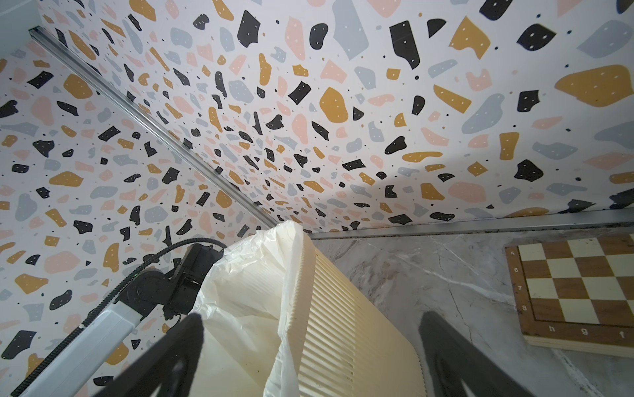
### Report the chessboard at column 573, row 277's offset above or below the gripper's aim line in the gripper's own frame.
down 119 mm

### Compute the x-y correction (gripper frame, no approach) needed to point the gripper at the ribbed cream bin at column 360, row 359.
right 50 mm, down 161 mm

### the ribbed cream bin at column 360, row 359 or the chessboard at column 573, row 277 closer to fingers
the ribbed cream bin

